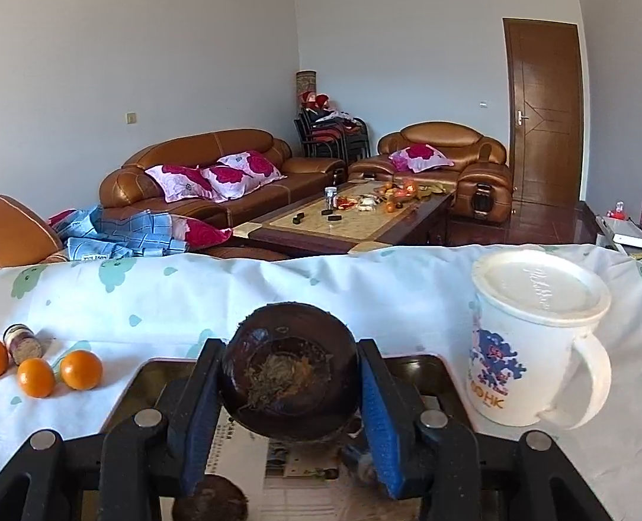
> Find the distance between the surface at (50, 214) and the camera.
Depth: 200.7 cm.
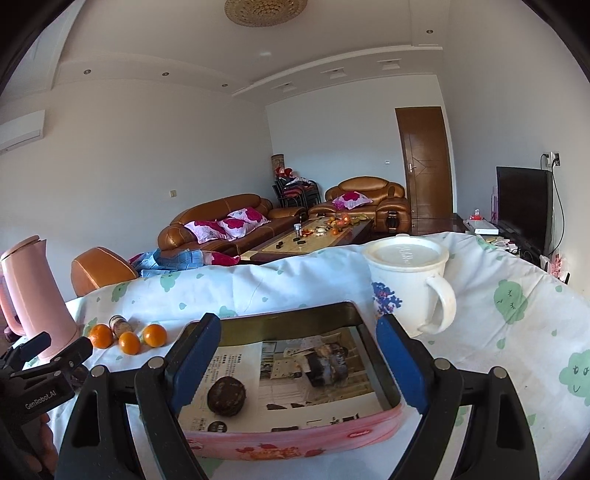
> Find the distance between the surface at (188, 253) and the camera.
Depth: 150.2 cm.
